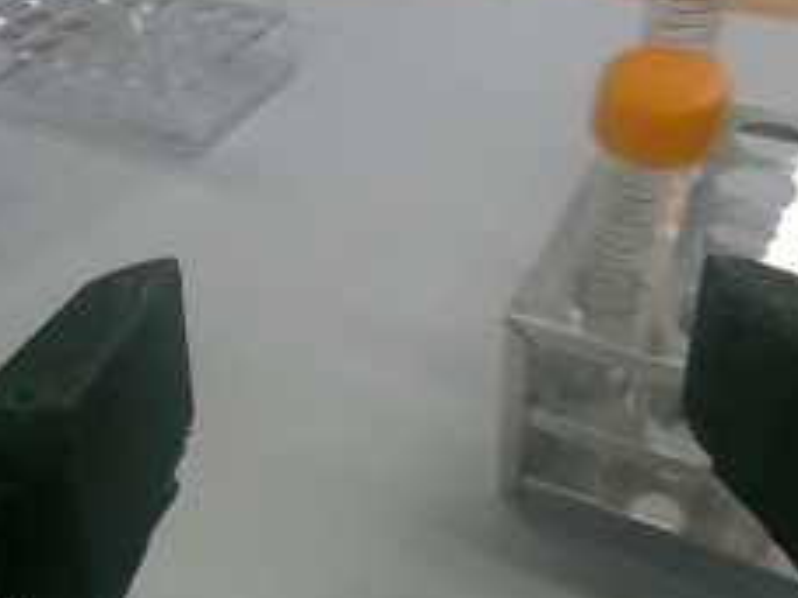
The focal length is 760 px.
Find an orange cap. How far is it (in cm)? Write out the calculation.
Pixel: (666, 89)
Endpoints: (598, 91), (717, 120)
Size in the image = sqrt((717 - 598)^2 + (120 - 91)^2) = 122 px
Actual size ≈ 1.9 cm
Depth = focal length * actual size / size in the image = 760 * 1.9 / 122 = 11.8 cm
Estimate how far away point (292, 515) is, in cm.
21.6
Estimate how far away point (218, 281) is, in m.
0.286
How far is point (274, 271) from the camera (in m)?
0.288
